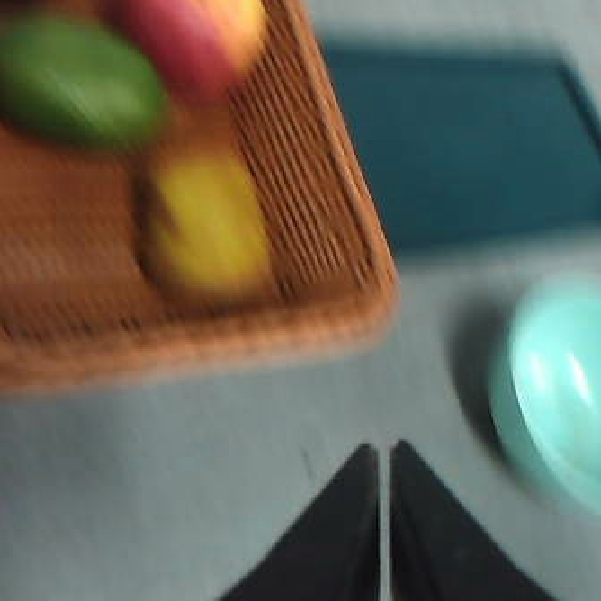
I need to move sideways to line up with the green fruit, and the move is 13.8 centimeters left.
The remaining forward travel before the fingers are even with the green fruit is 26.0 centimeters.
